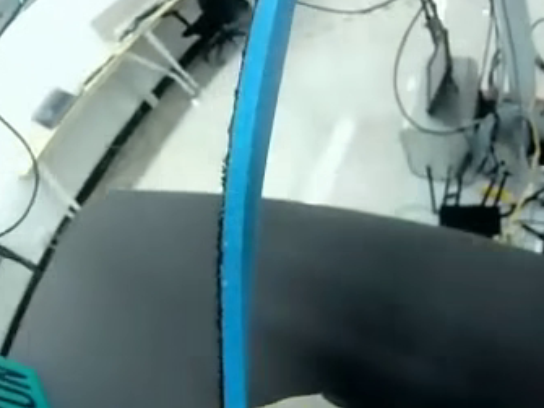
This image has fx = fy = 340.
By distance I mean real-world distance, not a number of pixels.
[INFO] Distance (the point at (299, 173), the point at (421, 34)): 1.3 meters
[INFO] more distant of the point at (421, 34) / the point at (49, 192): the point at (49, 192)
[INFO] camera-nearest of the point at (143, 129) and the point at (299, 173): the point at (299, 173)
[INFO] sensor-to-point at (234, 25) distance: 3.1 meters
